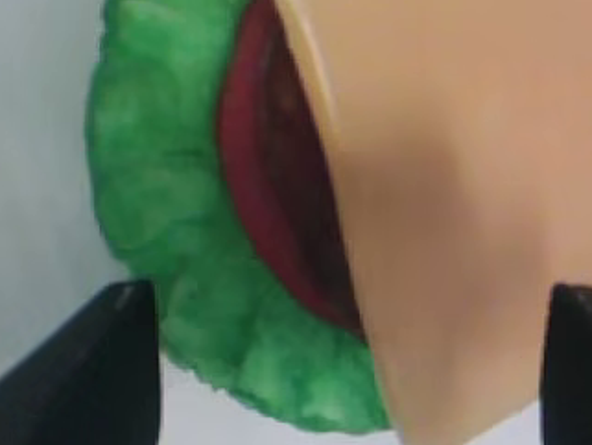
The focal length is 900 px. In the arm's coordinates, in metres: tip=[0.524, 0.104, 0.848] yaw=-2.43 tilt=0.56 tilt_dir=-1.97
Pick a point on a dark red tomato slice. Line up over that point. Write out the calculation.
Dark red tomato slice: pixel (249, 133)
Going straight down, the gripper lands at: (228, 239)
Error right in the picture ≈ 0.000 m
Error up in the picture ≈ 0.020 m
Picture right, in the arm's axes = (cos(yaw), sin(yaw)) = (cos(-2.43), sin(-2.43)) = (-0.757, -0.653)
Picture up, in the arm's axes = (-sin(yaw), cos(yaw)) = (0.653, -0.757)
Move = error right · picture right + error up · picture up = 0.000 · (-0.757, -0.653) + 0.020 · (0.653, -0.757) = (0.013, -0.015) m
Target = tip + move = (0.524, 0.104) + (0.013, -0.015) = (0.537, 0.089) m
Length of the move = √(0.013² + (-0.015)²) = 0.01985 m
Lined up to begin with (within 0.02 m)? 0.01985 < 0.02, so yes
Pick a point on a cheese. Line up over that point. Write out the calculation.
Cheese: pixel (511, 133)
Going straight down, the gripper lands at: (228, 239)
Error right in the picture ≈ 0.039 m
Error up in the picture ≈ 0.019 m
Picture right, in the arm's axes = (cos(yaw), sin(yaw)) = (cos(-2.43), sin(-2.43)) = (-0.757, -0.653)
Picture up, in the arm's axes = (-sin(yaw), cos(yaw)) = (0.653, -0.757)
Move = error right · picture right + error up · picture up = 0.039 · (-0.757, -0.653) + 0.019 · (0.653, -0.757) = (-0.017, -0.040) m
Target = tip + move = (0.524, 0.104) + (-0.017, -0.040) = (0.507, 0.064) m
Length of the move = √((-0.017)² + (-0.040)²) = 0.043 m
Lined up to begin with (within 0.02 m)? 0.043 ≥ 0.02, so no
